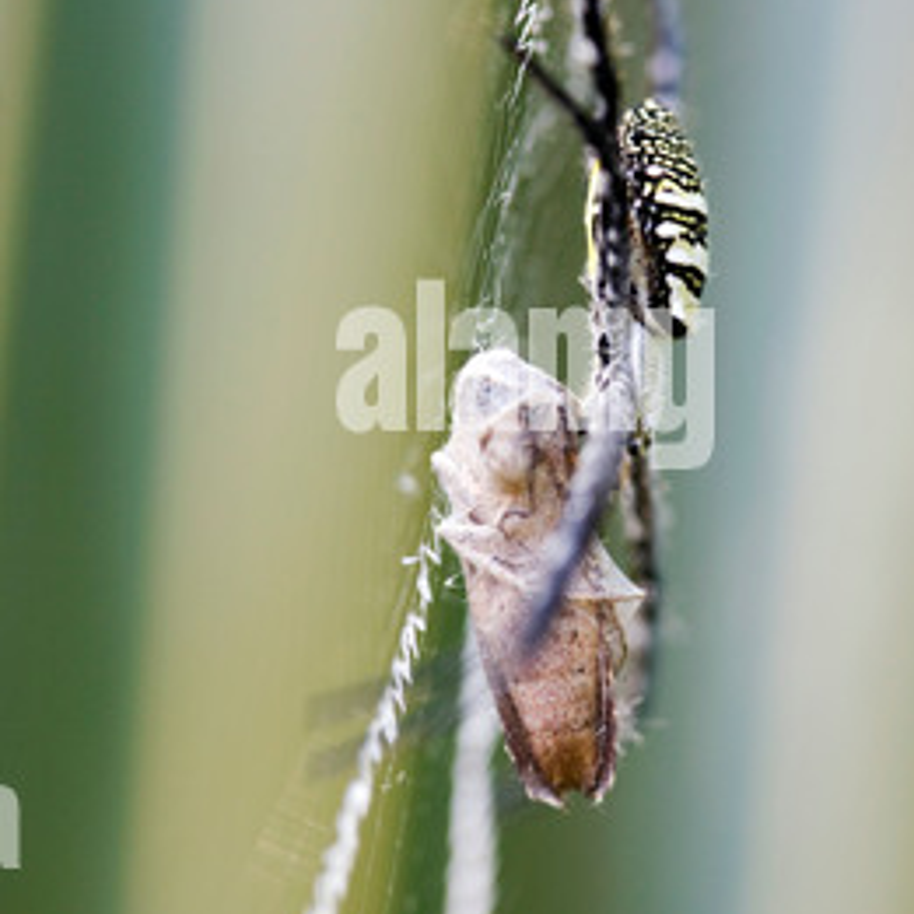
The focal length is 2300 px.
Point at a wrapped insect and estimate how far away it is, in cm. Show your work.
Pixel: (509, 572)
Edges: (488, 351), (583, 793)
Span in the image = sqrt((583 - 488)^2 + (793 - 351)^2) = 452 px
Actual span: about 2.5 cm
Distance from the camera = focal length * actual span / span in the image = 2300 * 2.5 / 452 = 12.7 cm
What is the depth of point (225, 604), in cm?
15.7
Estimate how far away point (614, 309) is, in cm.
13.8
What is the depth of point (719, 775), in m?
0.19
